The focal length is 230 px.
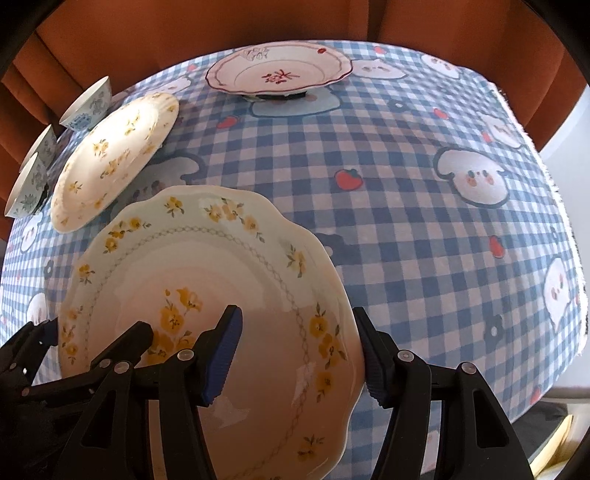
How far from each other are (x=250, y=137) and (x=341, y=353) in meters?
0.195

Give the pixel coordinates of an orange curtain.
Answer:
[184,29]

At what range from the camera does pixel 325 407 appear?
0.080 m

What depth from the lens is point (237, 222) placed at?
122mm

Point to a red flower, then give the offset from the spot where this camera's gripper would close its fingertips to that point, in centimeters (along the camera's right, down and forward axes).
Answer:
(280, 74), offset (-1.7, -26.7, 9.8)

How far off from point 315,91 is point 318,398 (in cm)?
28.8

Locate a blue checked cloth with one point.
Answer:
(423, 221)

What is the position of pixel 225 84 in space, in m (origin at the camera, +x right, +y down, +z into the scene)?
(-0.077, -0.193, 0.198)

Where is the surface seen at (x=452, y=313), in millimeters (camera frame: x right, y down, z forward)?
(117, 44, 134)

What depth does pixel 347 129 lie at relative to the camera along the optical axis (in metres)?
0.193

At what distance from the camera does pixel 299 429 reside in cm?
8.3

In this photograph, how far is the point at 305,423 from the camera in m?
0.083

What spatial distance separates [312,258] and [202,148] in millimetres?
171

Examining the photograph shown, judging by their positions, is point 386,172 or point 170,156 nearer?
point 386,172

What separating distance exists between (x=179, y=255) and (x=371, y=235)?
132mm

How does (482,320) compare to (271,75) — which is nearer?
(482,320)

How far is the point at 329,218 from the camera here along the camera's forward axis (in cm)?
16.1

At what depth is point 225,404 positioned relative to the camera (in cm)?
10.1

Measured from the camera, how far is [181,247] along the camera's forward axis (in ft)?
0.437

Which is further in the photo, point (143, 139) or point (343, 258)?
point (143, 139)
